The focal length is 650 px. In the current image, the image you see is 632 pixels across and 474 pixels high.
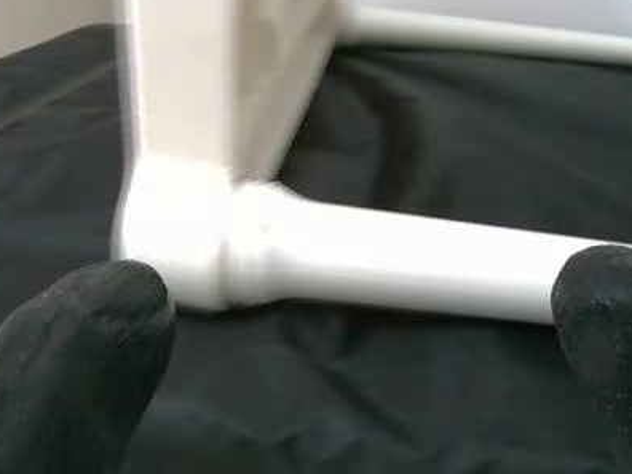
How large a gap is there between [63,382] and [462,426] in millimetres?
149

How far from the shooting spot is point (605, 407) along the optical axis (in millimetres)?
87

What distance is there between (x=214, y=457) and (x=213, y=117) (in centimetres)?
10.5

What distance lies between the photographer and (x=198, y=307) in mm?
225

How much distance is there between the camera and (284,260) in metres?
0.221

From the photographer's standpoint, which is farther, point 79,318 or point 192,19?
point 192,19

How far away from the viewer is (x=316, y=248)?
221 millimetres

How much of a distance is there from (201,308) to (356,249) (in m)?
0.058

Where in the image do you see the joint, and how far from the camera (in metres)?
[181,238], 0.216 metres

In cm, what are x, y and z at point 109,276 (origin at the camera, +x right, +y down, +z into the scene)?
(-2.8, 0.6, 8.9)

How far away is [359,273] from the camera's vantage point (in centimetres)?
22.2

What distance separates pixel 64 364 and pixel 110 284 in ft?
0.061

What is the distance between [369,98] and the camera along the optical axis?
1.596 feet

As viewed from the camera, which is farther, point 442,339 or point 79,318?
point 442,339

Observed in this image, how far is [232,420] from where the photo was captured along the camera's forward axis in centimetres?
19.2

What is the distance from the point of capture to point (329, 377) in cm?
20.7

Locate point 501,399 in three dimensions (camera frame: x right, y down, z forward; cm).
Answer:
(5.8, 5.1, 20.2)

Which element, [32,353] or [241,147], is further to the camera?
[241,147]
